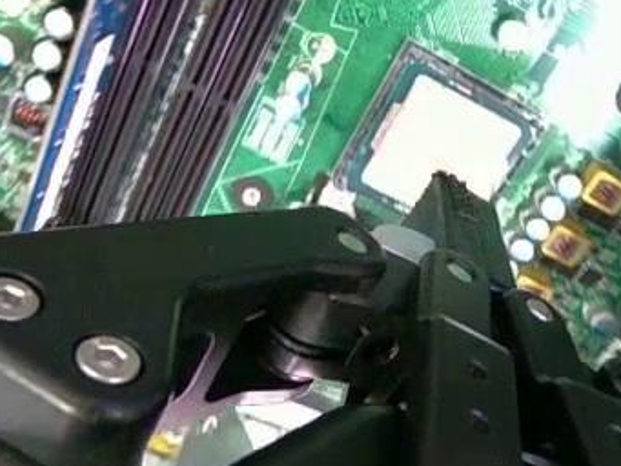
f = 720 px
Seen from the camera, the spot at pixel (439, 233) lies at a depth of 5.7 in.
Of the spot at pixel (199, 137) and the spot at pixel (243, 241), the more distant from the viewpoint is the spot at pixel (199, 137).
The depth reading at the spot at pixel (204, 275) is 3.7 in.
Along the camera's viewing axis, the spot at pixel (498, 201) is 7.6 in out.
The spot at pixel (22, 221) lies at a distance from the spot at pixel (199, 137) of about 1.8 in.
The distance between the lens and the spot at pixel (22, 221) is 7.0 in.
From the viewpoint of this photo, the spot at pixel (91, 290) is 3.3 in away.
